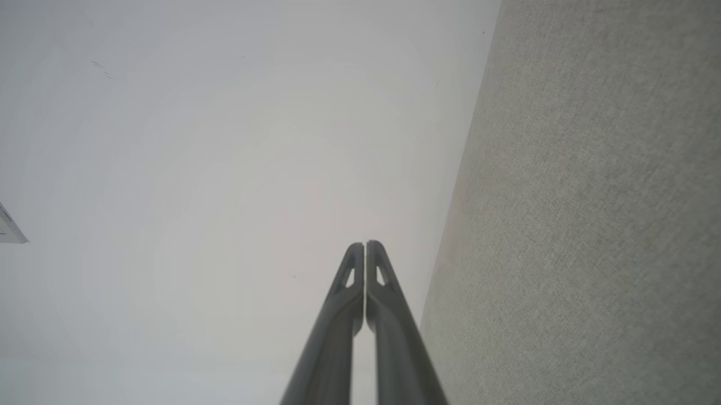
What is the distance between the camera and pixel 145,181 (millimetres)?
Pixel 145,181 sits about 518 millimetres away.
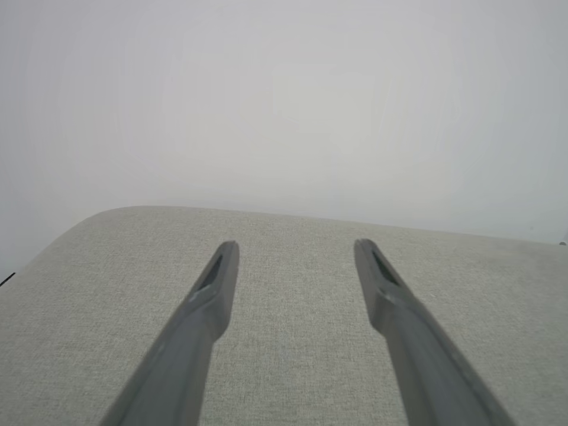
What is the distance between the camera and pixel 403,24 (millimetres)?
Pixel 403,24 sits about 438 millimetres away.
